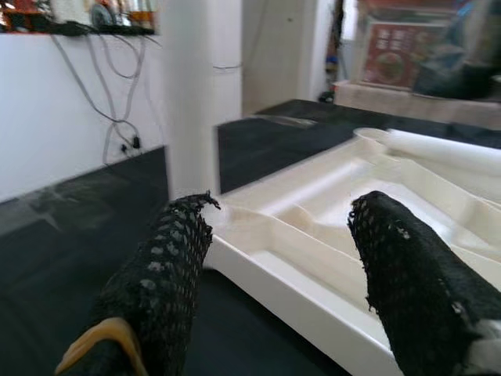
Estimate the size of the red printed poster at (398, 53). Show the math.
Real size: about 16.7 cm
Opposite edges: (367, 49), (426, 57)
Size in the image = sqrt((426 - 367)^2 + (57 - 49)^2) = 60 px
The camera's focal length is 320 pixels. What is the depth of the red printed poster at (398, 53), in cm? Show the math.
Depth = focal length * real size / size in the image = 320 * 16.7 / 60 = 89.1 cm
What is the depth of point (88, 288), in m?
0.215
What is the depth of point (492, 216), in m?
0.271
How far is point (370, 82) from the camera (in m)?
0.994
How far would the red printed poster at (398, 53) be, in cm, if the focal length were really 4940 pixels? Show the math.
Depth = focal length * real size / size in the image = 4940 * 16.7 / 60 = 1375.0 cm
